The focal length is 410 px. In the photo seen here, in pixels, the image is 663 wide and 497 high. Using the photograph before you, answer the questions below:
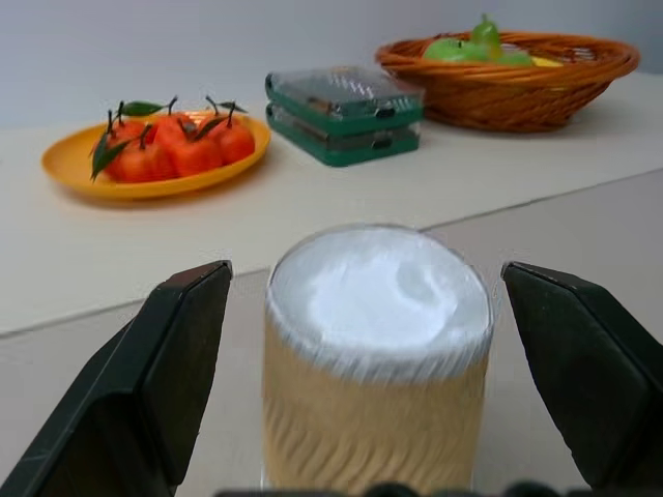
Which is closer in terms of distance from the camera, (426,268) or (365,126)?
(426,268)

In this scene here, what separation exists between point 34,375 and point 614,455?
8.16 inches

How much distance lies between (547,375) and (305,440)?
5.1 centimetres

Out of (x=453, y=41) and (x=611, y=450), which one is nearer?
(x=611, y=450)

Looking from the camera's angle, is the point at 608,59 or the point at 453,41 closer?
the point at 608,59

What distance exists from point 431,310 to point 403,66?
40.6 cm

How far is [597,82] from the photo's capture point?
0.388m

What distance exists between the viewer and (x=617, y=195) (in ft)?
1.030

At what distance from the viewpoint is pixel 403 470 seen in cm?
8.6

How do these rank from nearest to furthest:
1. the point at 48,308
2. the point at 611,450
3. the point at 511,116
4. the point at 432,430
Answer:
the point at 611,450 → the point at 432,430 → the point at 48,308 → the point at 511,116

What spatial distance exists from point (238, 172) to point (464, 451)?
28.6cm

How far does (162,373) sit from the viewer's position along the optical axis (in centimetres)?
6.3

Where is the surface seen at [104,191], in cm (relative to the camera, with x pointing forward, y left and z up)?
(29.8, 16.5, 4.4)

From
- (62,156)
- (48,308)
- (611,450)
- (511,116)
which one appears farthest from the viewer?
(511,116)

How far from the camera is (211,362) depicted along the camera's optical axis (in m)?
0.089

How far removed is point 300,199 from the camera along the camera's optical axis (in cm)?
31.8

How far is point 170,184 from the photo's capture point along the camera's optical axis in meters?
0.301

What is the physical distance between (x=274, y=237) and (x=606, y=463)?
8.89 inches

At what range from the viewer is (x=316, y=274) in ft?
0.320

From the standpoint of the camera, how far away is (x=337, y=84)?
424mm

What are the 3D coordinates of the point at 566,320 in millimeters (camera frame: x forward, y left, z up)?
(77, -45, -13)

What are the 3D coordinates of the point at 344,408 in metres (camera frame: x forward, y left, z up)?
(0.081, -0.003, -0.032)

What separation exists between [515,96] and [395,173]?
0.513 feet
